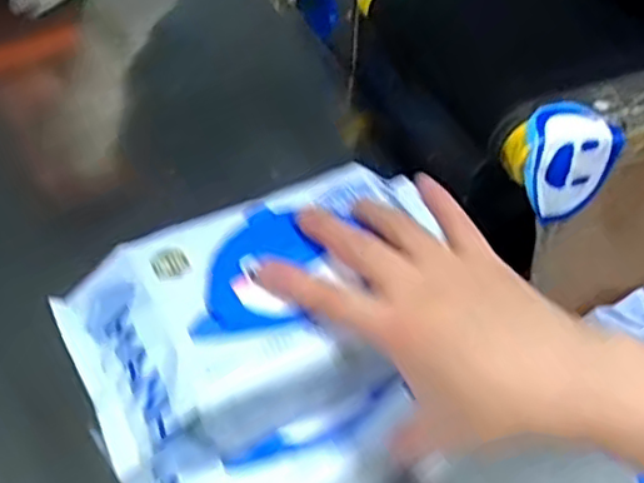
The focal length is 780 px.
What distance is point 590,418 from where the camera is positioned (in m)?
0.335

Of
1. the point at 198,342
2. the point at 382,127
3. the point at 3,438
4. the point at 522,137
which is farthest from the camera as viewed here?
the point at 3,438

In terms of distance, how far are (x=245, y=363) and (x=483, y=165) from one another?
0.305 m

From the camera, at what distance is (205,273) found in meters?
0.394

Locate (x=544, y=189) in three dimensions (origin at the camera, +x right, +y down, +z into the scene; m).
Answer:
(0.159, -0.037, 0.560)

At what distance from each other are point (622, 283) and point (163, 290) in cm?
52.4

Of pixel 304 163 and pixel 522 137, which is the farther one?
pixel 304 163

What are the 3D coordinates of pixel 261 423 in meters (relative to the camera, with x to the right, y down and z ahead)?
(-0.031, 0.093, 0.393)

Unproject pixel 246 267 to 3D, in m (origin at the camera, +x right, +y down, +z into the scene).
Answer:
(-0.038, 0.013, 0.392)

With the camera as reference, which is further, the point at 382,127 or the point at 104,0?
the point at 104,0

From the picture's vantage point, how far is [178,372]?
14.21 inches

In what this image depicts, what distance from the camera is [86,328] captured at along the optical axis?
40.7 cm

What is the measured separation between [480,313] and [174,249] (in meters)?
0.162

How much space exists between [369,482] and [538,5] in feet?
1.473

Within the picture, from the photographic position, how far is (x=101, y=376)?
1.286 ft

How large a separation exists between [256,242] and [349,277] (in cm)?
5.4

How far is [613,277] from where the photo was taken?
744 millimetres

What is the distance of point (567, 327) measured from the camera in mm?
340

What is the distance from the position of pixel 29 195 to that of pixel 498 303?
77.5 centimetres

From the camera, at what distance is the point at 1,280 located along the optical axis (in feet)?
3.106

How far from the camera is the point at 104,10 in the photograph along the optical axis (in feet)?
2.946

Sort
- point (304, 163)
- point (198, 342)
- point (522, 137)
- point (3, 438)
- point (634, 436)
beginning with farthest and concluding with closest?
1. point (3, 438)
2. point (304, 163)
3. point (522, 137)
4. point (198, 342)
5. point (634, 436)

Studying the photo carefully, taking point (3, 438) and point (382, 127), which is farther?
point (3, 438)
